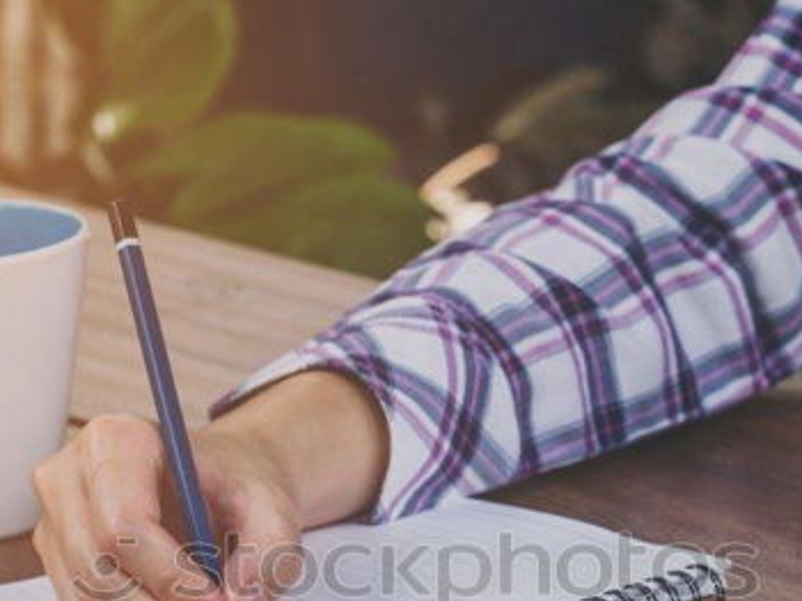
The spot at 541,379: how much farther than the spot at 88,496?
Options: 16.6cm | 10.5cm | 26.1cm | 6.7cm
16.6cm
The pencil at 173,420 — depth?
Options: 57.5cm | 93.4cm
93.4cm
How far apart, point to point, are the shirt cuff at 392,404 and the spot at 541,379?
Options: 3.1cm | 14.4cm | 6.7cm | 1.4cm
6.7cm
What's the depth of the shirt cuff at 392,404 in this frame?
Options: 175.9cm | 106.8cm | 289.6cm
106.8cm
Give me the depth of the spot at 656,592.
Options: 54.2cm | 96.3cm
96.3cm
Where along the depth axis is the spot at 269,544, counting from the camera?
Options: 95.6cm | 27.9cm | 51.7cm
95.6cm
What's the as-the-crow-flies distance from the pencil at 173,420 to the spot at 656,592?
Options: 27.6cm | 15.2cm | 49.9cm | 8.4cm
15.2cm
What's the length of the vector from the spot at 88,496 to the spot at 269,544?
Options: 5.5cm | 3.7cm
5.5cm
